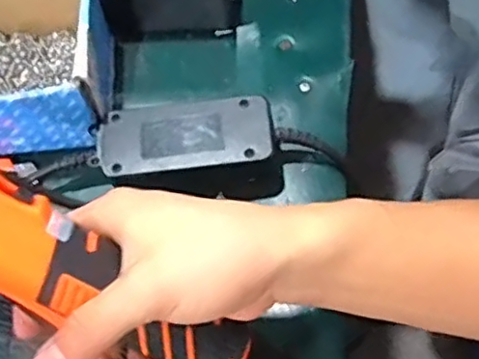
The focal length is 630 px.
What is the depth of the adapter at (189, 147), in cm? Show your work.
Edges: (99, 161), (277, 146)
Physical size ≈ 12.6 cm
Apparent size = sqrt((277 - 99)^2 + (161 - 146)^2) = 179 px
Distance from the camera = focal length * physical size / apparent size = 630 * 12.6 / 179 = 44.3 cm
